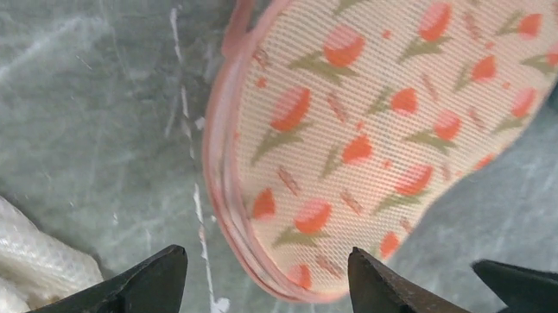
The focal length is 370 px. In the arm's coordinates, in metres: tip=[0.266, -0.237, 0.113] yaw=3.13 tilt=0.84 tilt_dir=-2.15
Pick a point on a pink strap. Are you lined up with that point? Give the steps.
Pink strap: pixel (240, 19)
Going straight down, the gripper lands at: (214, 222)
Offset right in the image ~ 0.032 m
Offset up in the image ~ 0.112 m
Image right, in the arm's axes = (cos(yaw), sin(yaw)) = (cos(3.13), sin(3.13)) = (-1.000, 0.012)
Image up, in the arm's axes = (-sin(yaw), cos(yaw)) = (-0.012, -1.000)
Move = offset right * image right + offset up * image up = 0.032 * (-1.000, 0.012) + 0.112 * (-0.012, -1.000) = (-0.033, -0.112) m
New position = tip + move = (0.266, -0.237) + (-0.033, -0.112) = (0.233, -0.349) m
Distance to move = sqrt((-0.033)**2 + (-0.112)**2) = 0.117 m
Lined up (within 0.02 m)? 0.117 >= 0.02, so no
